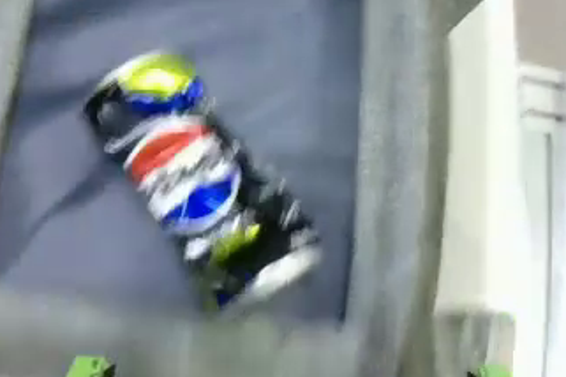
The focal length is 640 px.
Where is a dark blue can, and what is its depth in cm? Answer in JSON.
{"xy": [196, 177], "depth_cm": 24.9}
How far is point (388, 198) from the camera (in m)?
0.287
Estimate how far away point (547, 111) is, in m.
0.486
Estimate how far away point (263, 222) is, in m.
0.249
